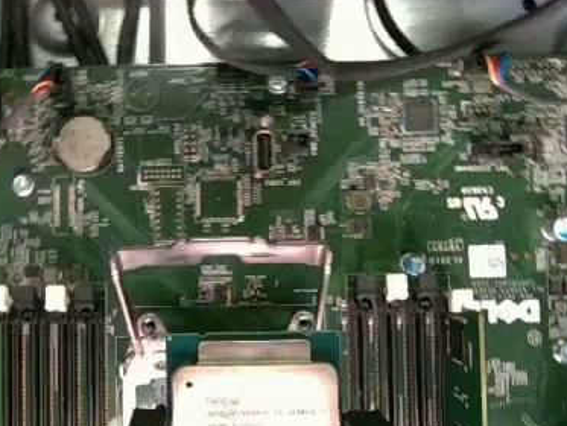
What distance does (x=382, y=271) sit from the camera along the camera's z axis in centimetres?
22.2

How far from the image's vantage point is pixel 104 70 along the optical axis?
218 mm

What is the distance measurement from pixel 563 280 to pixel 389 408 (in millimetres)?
77

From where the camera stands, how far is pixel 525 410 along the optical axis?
0.224m

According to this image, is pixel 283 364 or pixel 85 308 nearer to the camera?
pixel 283 364

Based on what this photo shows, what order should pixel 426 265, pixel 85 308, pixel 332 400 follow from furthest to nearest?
pixel 426 265, pixel 85 308, pixel 332 400

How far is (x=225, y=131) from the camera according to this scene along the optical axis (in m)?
0.220

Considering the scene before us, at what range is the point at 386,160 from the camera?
224 mm

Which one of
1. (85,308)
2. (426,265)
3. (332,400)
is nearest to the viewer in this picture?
(332,400)

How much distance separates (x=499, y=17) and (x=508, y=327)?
0.390 feet

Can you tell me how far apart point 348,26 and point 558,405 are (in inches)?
6.26

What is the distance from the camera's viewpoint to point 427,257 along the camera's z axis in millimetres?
224

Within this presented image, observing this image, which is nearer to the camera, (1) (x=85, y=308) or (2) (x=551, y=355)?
(1) (x=85, y=308)

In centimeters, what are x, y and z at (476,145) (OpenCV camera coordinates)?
(7.0, -2.5, 22.6)

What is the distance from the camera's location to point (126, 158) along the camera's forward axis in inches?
8.55

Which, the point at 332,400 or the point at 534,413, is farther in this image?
the point at 534,413

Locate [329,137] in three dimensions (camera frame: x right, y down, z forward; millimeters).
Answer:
(16, -28, 223)

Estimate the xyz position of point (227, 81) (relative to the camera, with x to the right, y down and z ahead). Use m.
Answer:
(-0.021, -0.049, 0.220)

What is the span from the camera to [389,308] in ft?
0.695

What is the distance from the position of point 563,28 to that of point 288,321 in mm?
156

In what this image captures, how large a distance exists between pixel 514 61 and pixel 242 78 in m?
0.101

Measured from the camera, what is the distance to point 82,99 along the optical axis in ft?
0.711

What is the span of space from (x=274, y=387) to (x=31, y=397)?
109 mm
